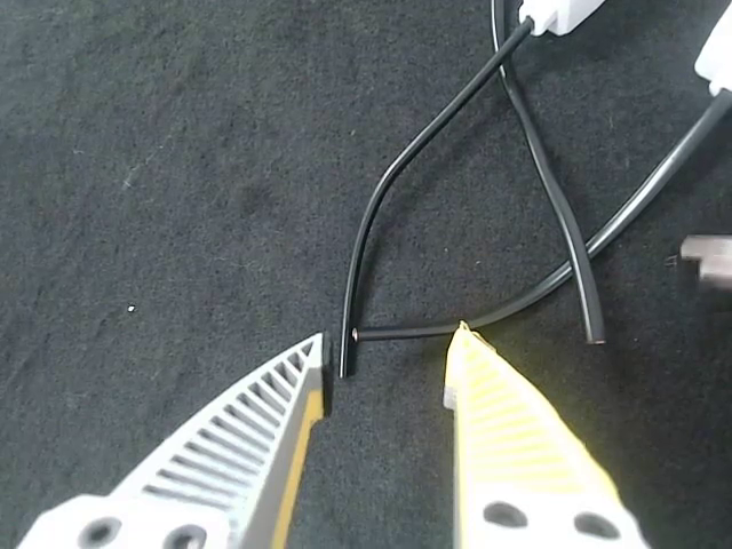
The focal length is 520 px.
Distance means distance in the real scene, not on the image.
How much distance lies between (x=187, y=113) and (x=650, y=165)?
0.164m

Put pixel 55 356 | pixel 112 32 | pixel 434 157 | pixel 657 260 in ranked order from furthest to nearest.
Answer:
pixel 112 32 → pixel 55 356 → pixel 434 157 → pixel 657 260

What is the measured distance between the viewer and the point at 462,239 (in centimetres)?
16.7

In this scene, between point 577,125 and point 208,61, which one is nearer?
point 577,125

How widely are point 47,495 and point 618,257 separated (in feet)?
0.685

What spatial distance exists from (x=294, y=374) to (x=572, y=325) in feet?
0.288

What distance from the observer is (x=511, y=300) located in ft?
0.520

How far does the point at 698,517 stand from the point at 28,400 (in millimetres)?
223

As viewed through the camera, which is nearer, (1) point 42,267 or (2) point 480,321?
(2) point 480,321

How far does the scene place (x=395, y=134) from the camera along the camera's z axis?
0.180 meters

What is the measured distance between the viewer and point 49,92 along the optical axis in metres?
0.225

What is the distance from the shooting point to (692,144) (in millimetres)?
148

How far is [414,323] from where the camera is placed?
0.165 m

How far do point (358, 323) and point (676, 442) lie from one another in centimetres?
9.5

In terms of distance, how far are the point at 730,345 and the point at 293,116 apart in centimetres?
15.5

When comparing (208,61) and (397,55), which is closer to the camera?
(397,55)

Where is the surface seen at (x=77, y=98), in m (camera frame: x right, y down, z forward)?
(-0.116, -0.071, 0.220)

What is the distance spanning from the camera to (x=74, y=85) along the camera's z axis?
222 millimetres

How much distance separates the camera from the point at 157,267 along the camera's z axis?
19.4cm

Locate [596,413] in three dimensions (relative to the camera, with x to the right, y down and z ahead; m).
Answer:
(0.069, 0.041, 0.147)

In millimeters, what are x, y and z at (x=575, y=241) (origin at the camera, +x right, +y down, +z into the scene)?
(62, -7, 145)

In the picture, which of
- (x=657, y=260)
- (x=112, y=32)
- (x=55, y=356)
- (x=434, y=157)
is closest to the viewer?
(x=657, y=260)

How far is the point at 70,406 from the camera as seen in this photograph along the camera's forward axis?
192 millimetres
